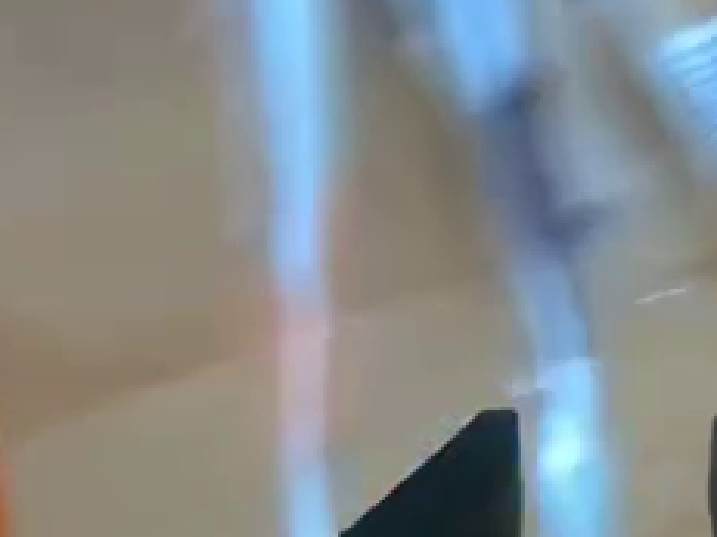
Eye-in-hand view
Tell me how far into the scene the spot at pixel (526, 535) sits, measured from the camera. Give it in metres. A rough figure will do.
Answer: ~0.24 metres.
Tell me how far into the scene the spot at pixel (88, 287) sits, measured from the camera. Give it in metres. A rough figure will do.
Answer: ~0.18 metres.
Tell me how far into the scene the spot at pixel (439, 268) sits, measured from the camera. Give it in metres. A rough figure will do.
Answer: ~0.20 metres.
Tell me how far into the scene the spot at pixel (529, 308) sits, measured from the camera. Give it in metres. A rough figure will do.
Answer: ~0.21 metres.
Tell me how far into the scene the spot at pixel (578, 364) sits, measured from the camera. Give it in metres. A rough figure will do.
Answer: ~0.22 metres.
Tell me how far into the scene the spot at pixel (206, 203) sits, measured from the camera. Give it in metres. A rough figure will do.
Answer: ~0.18 metres.
